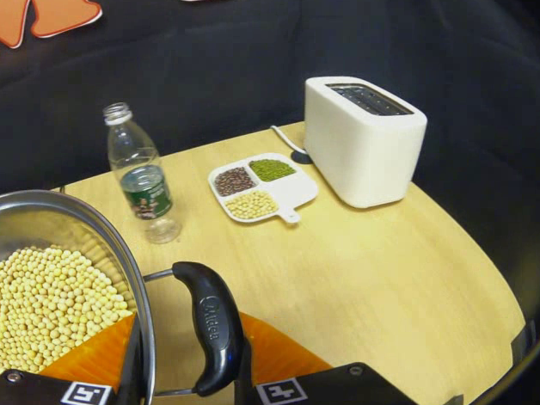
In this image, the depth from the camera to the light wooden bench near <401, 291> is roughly 12.1 inches.
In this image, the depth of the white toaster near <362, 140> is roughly 13.6 inches.
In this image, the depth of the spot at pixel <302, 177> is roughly 18.3 inches.
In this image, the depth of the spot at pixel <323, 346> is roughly 10.2 inches.
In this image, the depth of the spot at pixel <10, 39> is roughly 9.9 inches.
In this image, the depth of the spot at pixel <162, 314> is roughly 10.6 inches.
